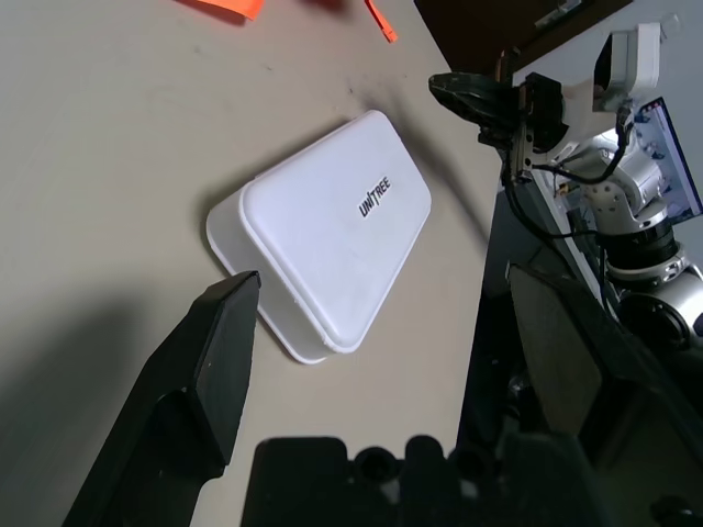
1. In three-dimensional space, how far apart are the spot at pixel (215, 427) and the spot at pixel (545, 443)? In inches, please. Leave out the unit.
2.4
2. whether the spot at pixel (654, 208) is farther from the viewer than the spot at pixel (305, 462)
yep
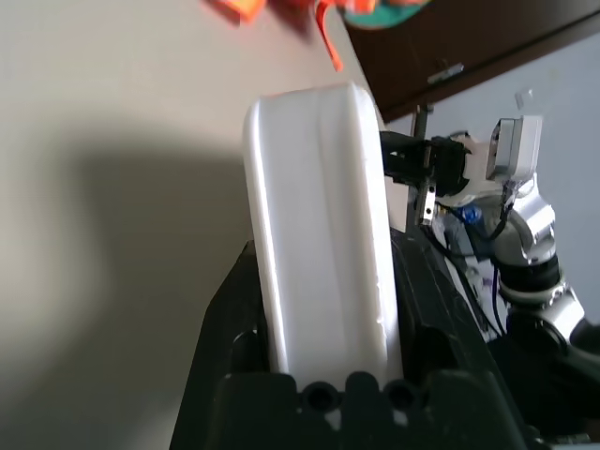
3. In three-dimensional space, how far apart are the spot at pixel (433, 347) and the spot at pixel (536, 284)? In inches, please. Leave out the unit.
17.7
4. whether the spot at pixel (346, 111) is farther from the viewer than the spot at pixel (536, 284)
nope
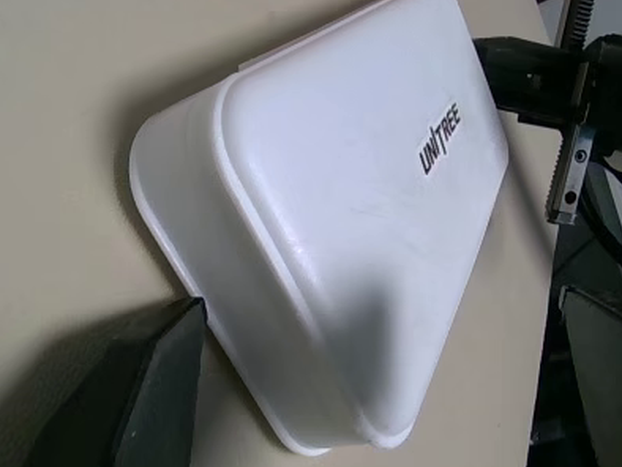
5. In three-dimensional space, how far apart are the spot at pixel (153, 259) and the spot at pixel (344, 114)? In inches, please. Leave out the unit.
2.3
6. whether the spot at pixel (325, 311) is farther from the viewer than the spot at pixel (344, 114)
nope
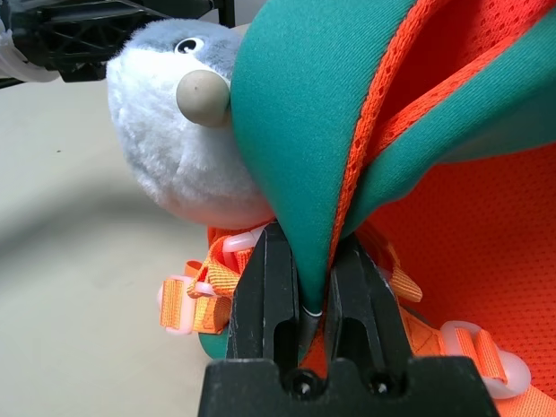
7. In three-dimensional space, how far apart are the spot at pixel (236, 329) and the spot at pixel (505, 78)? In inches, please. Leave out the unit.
2.9
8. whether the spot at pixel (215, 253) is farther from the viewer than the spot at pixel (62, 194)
nope
